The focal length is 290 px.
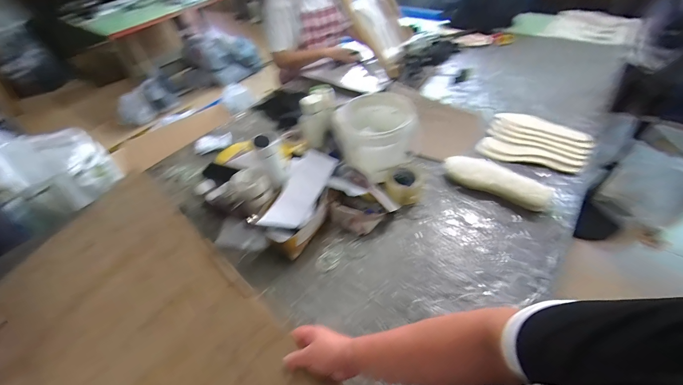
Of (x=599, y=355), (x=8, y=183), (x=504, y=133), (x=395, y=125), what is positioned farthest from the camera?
(x=8, y=183)

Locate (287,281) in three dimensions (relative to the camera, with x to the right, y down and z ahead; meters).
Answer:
(-0.132, 0.216, 0.703)

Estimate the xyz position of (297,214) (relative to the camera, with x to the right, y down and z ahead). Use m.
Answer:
(-0.114, 0.058, 0.748)

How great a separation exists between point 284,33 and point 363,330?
1262mm

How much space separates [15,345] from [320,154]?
2.511 ft

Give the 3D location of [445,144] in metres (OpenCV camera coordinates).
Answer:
(0.341, -0.157, 0.951)

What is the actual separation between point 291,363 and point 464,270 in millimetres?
445

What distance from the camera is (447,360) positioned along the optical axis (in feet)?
1.194

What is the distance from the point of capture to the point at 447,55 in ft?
4.860

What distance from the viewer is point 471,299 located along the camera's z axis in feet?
2.071

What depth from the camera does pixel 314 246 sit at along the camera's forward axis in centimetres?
76.6

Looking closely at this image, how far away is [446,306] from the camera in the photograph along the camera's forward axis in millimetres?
623

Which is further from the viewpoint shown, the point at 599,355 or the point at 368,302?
the point at 368,302

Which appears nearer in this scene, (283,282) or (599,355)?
(599,355)

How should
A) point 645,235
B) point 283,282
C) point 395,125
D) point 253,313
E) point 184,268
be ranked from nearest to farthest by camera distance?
1. point 253,313
2. point 184,268
3. point 283,282
4. point 395,125
5. point 645,235

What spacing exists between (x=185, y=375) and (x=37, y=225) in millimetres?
1153

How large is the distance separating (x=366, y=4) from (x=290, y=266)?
103.6 centimetres

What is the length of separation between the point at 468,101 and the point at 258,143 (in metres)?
0.921

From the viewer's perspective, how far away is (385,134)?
764 millimetres

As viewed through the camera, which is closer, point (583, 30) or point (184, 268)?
point (184, 268)

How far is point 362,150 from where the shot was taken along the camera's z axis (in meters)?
0.812

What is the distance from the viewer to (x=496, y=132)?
99.1 cm

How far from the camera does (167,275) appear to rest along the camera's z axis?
0.621m
